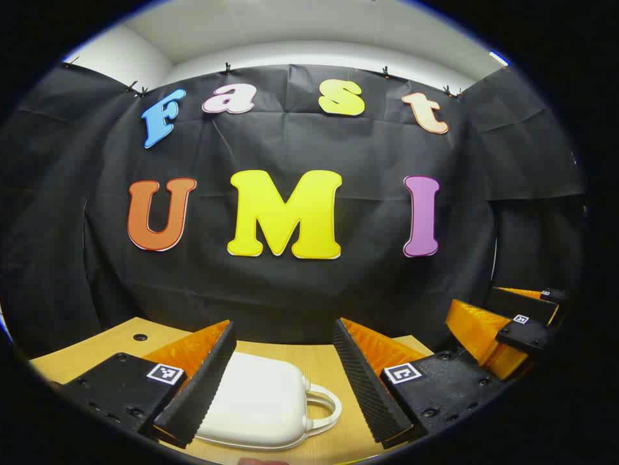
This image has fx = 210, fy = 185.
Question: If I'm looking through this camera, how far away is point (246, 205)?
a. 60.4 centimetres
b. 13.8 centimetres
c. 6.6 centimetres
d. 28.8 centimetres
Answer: a.

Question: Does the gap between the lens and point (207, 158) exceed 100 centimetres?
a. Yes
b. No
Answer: b.

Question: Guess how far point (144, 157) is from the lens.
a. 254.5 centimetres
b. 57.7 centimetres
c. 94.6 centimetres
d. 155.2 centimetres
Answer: b.

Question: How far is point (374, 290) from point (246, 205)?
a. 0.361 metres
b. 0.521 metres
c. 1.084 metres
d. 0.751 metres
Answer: b.

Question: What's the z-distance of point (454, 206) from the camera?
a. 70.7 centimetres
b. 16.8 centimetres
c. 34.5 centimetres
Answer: a.

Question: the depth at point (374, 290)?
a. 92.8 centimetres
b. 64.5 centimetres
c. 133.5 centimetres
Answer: b.

